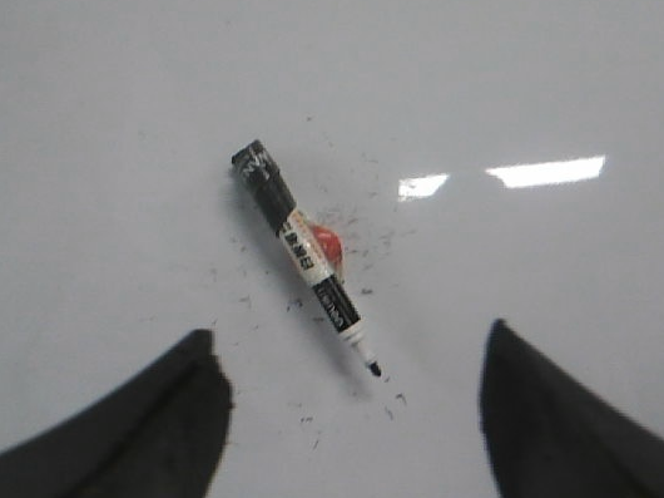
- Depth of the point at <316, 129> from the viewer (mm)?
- 344 mm, roughly.
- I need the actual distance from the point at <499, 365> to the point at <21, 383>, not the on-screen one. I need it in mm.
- That's roughly 325 mm.
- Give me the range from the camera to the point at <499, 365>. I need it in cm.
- Depth: 11.1 cm.
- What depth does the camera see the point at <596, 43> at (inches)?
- Close to 13.1 in.
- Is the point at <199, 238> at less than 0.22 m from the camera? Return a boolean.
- false
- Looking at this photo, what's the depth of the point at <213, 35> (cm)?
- About 34.4 cm.
